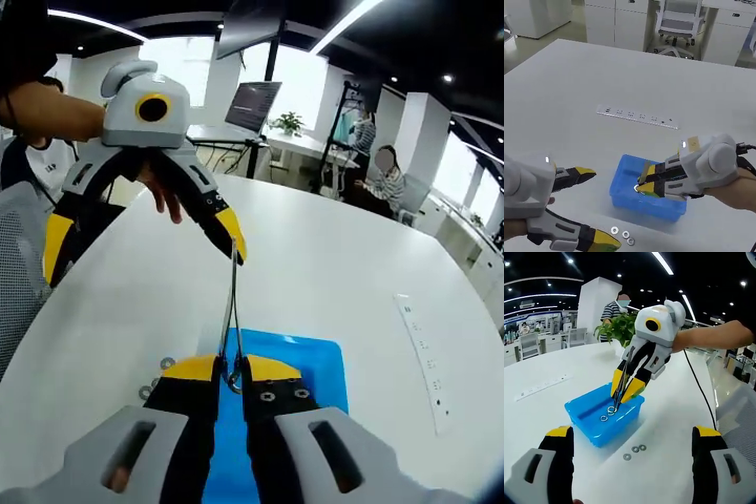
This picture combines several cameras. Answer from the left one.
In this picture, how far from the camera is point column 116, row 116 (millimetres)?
approx. 126 millimetres

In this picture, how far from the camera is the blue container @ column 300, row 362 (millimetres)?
approx. 223 millimetres

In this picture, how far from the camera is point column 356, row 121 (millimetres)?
approx. 1451 millimetres

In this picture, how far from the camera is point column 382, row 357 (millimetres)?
approx. 258 millimetres

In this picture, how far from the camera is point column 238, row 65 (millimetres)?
approx. 2970 millimetres

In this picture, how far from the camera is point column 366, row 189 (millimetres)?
approx. 1899 millimetres

